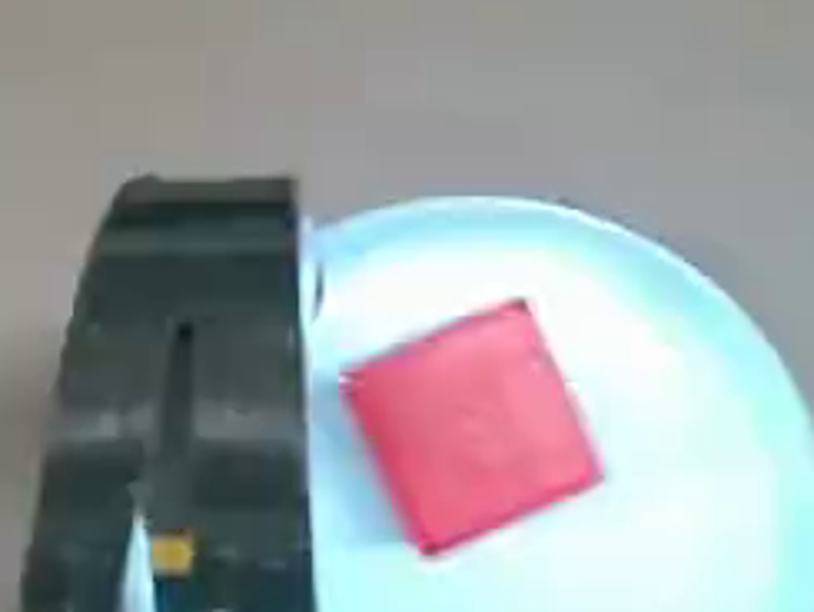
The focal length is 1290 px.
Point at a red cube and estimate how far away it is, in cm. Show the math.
Location: (470, 420)
Edge pixels: (431, 333), (514, 521)
Size in pixels = √((514 − 431)² + (521 − 333)²) = 206 px
Physical size ≈ 4.8 cm
Distance = focal length × physical size ÷ size in pixels = 1290 × 4.8 ÷ 206 = 30.1 cm
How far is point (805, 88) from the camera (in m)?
0.349
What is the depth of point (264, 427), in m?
0.115
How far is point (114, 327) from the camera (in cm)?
12.1
